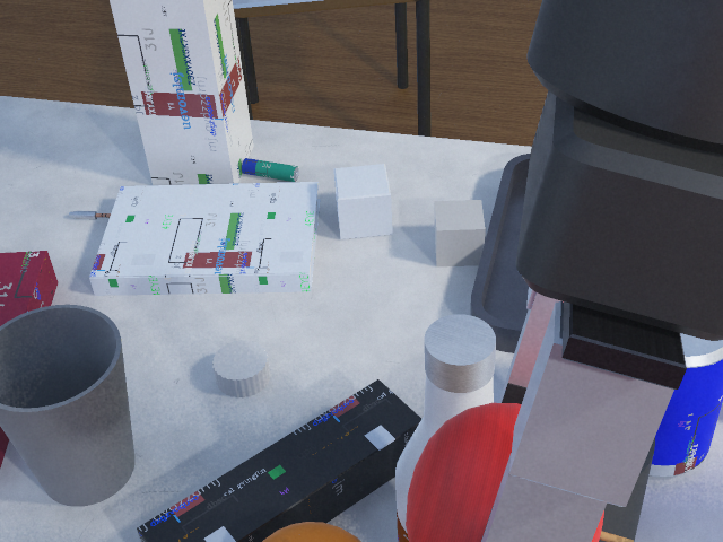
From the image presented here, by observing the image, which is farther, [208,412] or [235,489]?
[208,412]

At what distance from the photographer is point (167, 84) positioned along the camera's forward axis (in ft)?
2.737

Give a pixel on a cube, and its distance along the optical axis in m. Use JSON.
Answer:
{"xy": [459, 233], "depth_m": 0.785}

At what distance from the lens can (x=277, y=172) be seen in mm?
898

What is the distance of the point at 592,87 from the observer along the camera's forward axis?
0.689 feet

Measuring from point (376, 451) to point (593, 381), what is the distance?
426mm

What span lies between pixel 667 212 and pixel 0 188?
822 millimetres

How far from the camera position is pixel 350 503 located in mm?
639

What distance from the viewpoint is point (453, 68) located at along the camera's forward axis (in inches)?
103.63

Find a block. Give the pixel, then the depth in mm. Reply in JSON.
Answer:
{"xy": [363, 201], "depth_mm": 815}

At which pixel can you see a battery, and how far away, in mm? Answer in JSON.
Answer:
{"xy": [270, 169], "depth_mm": 900}

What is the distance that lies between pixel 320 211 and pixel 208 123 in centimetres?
12.0

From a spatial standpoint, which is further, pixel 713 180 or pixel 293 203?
pixel 293 203

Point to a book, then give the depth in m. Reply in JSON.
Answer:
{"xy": [209, 239], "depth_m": 0.818}

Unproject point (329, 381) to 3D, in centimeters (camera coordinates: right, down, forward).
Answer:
(-2.3, 7.8, 72.3)

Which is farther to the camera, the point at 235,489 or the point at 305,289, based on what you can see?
the point at 305,289

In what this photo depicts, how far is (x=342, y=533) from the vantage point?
55.2cm

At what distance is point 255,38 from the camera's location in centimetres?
280.4

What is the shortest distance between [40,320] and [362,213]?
28.5 cm

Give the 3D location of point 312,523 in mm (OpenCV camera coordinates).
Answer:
(-27, 139, 559)

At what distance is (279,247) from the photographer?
806 millimetres
